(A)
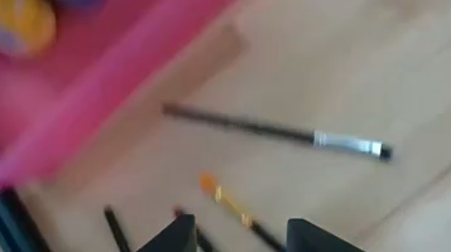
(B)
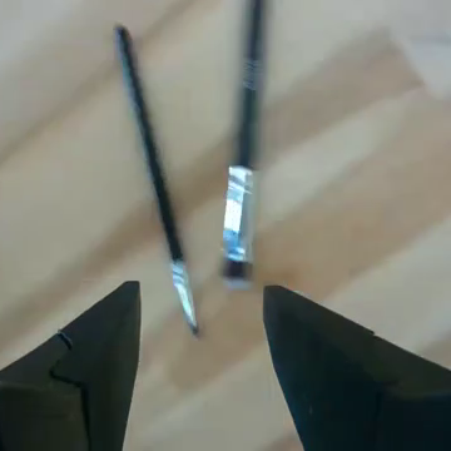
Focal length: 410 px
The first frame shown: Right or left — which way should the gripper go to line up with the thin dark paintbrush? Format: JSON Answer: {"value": "right"}
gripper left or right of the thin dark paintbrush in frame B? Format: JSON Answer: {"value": "right"}
